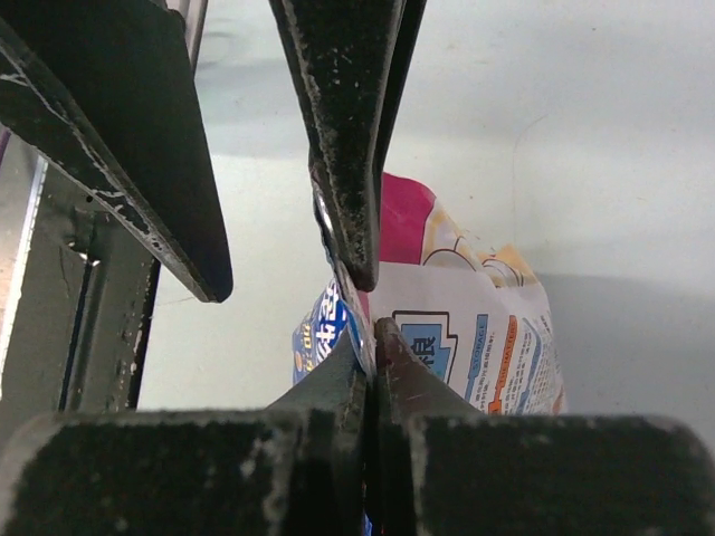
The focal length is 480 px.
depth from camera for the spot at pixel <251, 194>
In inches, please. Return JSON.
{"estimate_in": 17.2}
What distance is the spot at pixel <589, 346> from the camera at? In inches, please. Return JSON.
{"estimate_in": 15.5}
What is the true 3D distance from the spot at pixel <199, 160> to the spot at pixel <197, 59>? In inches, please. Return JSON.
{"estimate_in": 15.5}
